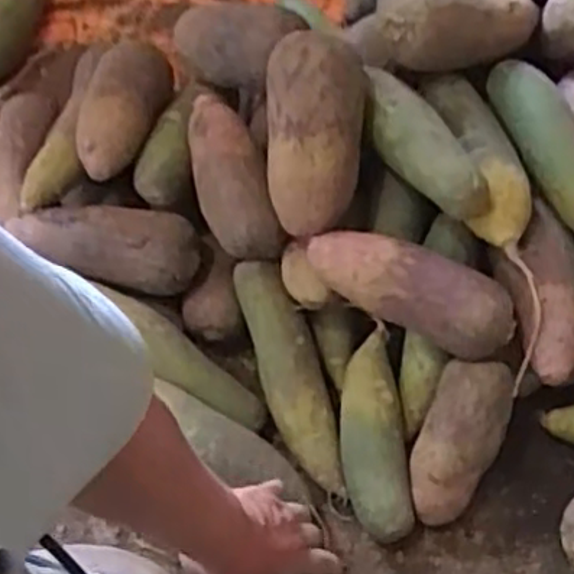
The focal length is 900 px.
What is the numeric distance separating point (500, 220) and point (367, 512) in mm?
263

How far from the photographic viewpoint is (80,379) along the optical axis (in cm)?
27.5

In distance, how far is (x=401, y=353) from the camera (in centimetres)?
79.6

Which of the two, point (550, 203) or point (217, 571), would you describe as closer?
point (217, 571)

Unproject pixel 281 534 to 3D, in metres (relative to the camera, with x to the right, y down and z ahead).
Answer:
(-0.004, 0.181, 0.653)

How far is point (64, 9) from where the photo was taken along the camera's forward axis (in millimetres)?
995

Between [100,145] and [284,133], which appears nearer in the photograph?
[284,133]

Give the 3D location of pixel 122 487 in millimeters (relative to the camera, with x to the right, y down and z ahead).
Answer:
(-83, 102, 461)

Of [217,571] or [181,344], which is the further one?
[181,344]

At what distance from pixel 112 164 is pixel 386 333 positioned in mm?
271

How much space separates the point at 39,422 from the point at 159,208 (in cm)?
56.1

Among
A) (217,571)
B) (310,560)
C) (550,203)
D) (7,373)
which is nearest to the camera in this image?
(7,373)

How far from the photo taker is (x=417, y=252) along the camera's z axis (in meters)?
0.721

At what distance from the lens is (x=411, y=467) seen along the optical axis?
0.749 meters

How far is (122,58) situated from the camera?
0.816m

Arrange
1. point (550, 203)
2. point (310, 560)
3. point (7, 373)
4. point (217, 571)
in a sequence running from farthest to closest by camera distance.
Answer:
point (550, 203) > point (310, 560) > point (217, 571) > point (7, 373)

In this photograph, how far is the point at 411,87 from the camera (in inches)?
30.17

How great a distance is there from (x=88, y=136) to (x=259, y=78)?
5.85 inches

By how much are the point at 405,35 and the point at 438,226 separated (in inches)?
6.02

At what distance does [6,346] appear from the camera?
24.0 cm

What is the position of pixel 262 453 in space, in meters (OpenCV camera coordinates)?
(-0.020, 0.140, 0.753)

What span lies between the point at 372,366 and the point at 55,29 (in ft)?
1.645

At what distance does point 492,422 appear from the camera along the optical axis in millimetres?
725
